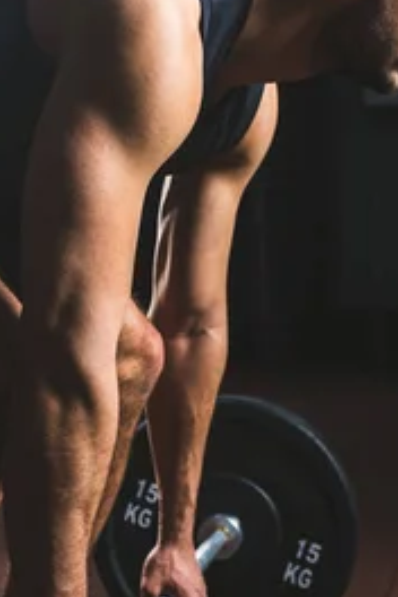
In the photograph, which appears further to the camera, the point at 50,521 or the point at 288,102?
the point at 288,102

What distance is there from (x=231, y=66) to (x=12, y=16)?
221mm

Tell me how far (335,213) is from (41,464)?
466 cm

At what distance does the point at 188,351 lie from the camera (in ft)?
4.86

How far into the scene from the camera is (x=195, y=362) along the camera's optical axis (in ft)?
4.84

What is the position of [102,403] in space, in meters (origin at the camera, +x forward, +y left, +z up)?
(0.95, 0.07, -0.08)

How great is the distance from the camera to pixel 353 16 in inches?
45.5

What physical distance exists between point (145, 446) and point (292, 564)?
0.27 m

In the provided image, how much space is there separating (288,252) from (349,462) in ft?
6.87

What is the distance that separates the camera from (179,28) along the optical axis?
3.24ft

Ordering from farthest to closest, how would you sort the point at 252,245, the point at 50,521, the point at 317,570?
1. the point at 252,245
2. the point at 317,570
3. the point at 50,521

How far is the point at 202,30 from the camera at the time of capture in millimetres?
1065

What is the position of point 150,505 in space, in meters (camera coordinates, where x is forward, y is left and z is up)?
(1.81, 0.07, -0.29)

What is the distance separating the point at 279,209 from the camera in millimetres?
5169

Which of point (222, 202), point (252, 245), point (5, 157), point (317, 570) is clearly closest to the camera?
point (5, 157)

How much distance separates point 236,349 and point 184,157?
403cm

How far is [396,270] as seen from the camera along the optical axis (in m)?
5.55

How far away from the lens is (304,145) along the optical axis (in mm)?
5261

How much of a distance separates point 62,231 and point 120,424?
0.38 m

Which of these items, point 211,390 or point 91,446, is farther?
point 211,390

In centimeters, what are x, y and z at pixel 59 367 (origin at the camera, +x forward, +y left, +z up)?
(94, 10, -5)

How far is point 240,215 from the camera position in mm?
5146
